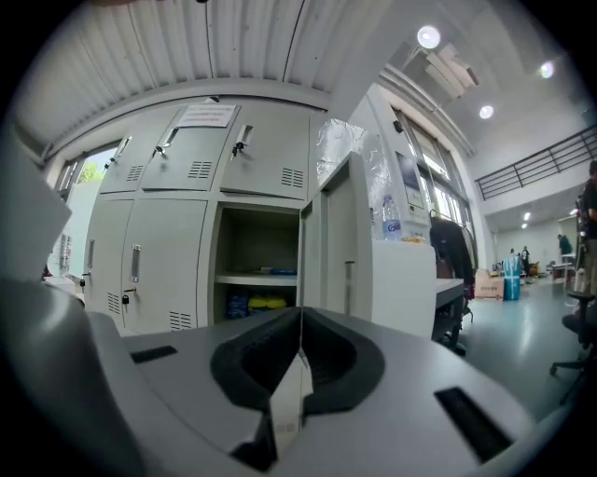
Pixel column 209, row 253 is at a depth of 333 mm.
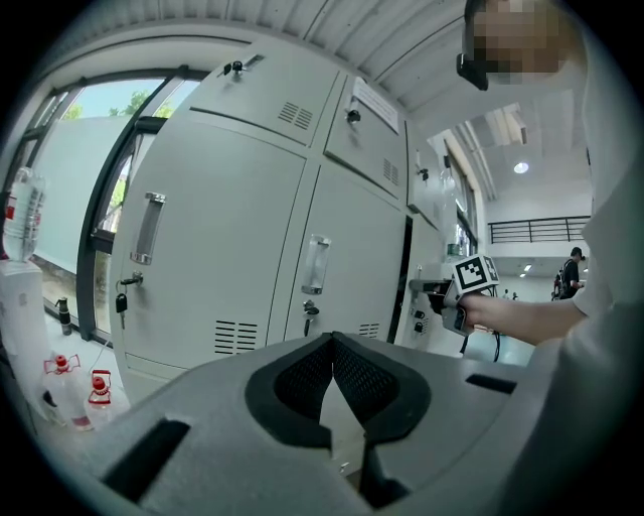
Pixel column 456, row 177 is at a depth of 2949 mm.
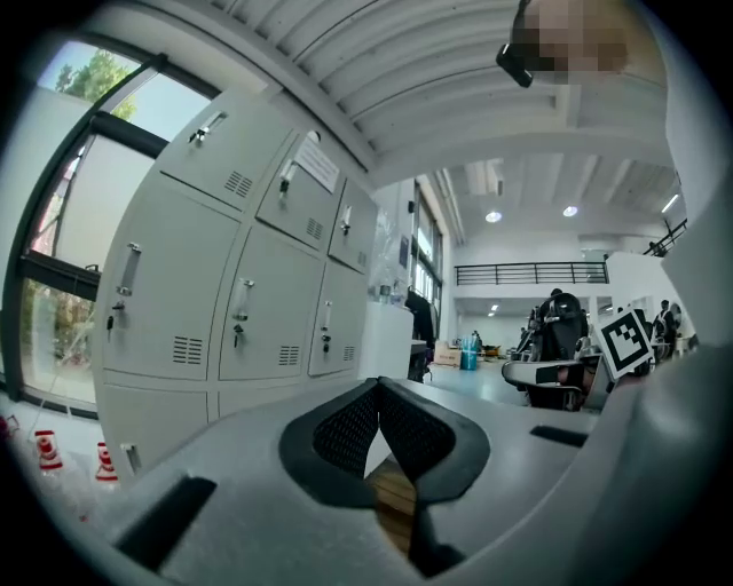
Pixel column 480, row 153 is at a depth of 1088 mm.
